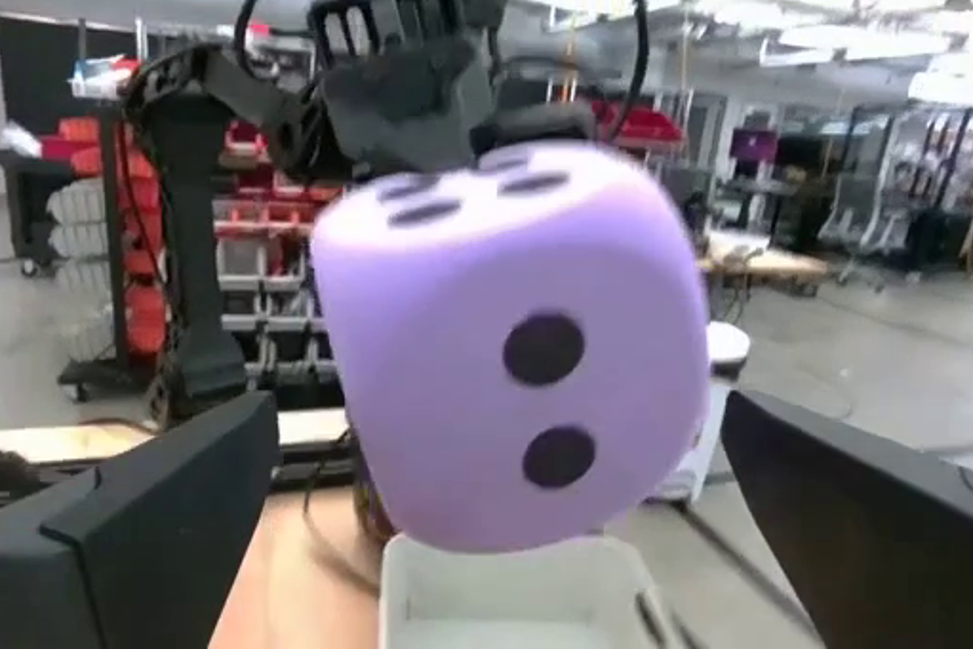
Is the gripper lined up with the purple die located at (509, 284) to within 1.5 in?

yes

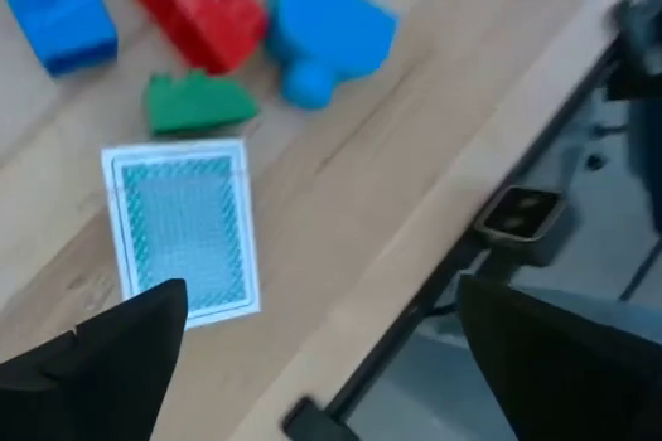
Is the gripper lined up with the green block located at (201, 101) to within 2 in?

no

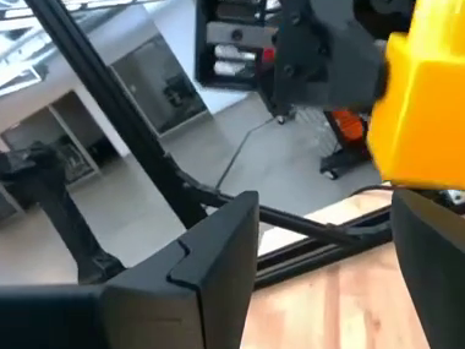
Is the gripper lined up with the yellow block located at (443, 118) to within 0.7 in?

no

